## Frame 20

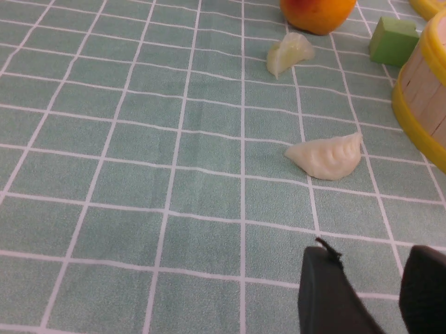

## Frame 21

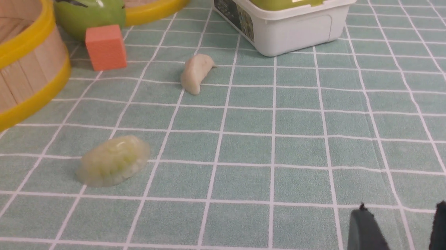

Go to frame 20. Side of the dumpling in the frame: right.
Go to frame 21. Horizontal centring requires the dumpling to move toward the right.
